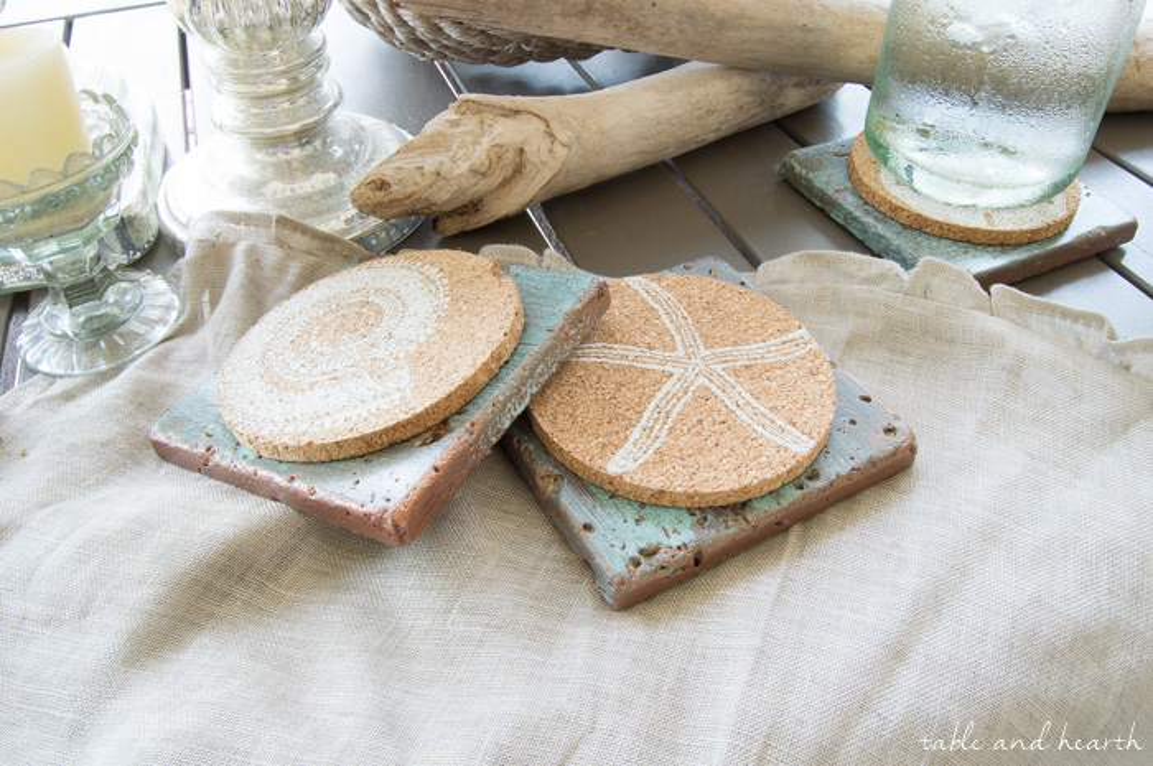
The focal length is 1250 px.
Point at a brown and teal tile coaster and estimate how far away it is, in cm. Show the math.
Location: (412, 462)
Opposite edges: (172, 462), (606, 307)
Apparent size = sqrt((606 - 172)^2 + (462 - 307)^2) = 461 px
True size ≈ 13.4 cm
Distance from the camera = focal length * true size / apparent size = 1250 * 13.4 / 461 = 36.3 cm
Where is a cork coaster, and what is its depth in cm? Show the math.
Location: (369, 356)
Opposite edges: (224, 419), (518, 294)
Apparent size = sqrt((518 - 224)^2 + (419 - 294)^2) = 319 px
True size ≈ 9.7 cm
Distance from the camera = focal length * true size / apparent size = 1250 * 9.7 / 319 = 38.0 cm
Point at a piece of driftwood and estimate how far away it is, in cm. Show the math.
Location: (569, 142)
Opposite edges: (351, 195), (839, 86)
Apparent size = sqrt((839 - 351)^2 + (195 - 86)^2) = 500 px
True size ≈ 19.4 cm
Distance from the camera = focal length * true size / apparent size = 1250 * 19.4 / 500 = 48.5 cm
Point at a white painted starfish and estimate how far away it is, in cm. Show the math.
Location: (694, 376)
Opposite edges: (569, 359), (812, 442)
Apparent size = sqrt((812 - 569)^2 + (442 - 359)^2) = 257 px
True size ≈ 7.9 cm
Distance from the camera = focal length * true size / apparent size = 1250 * 7.9 / 257 = 38.4 cm
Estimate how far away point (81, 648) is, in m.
0.344
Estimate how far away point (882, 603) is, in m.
0.341
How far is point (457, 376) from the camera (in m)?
0.365
